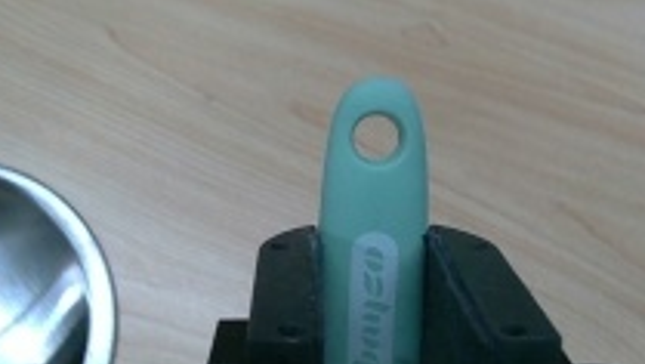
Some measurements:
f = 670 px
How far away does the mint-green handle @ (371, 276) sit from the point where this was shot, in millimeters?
97 mm.
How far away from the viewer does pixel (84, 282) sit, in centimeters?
25.3 cm.
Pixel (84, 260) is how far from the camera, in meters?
0.255 m.
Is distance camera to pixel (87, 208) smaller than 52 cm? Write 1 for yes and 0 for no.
1
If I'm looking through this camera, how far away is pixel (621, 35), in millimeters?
307 mm.
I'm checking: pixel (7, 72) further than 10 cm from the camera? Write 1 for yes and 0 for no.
1
